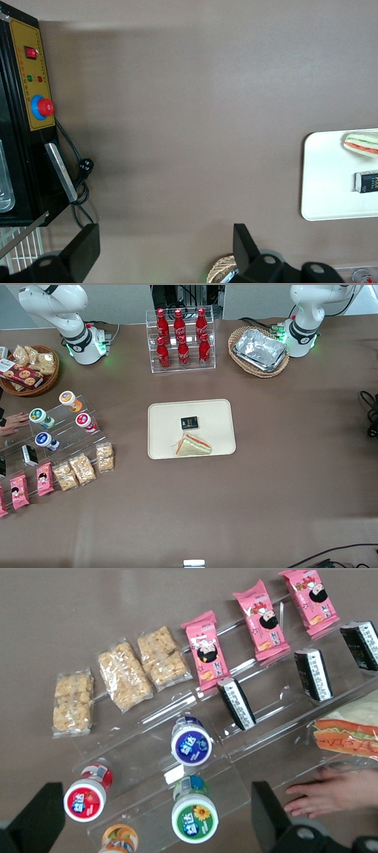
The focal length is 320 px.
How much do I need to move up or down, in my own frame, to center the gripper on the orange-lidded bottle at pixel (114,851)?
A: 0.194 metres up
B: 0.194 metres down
B
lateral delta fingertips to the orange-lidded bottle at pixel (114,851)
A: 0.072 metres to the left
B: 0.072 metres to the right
A
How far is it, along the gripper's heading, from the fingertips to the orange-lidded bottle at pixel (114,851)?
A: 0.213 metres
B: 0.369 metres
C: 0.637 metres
A
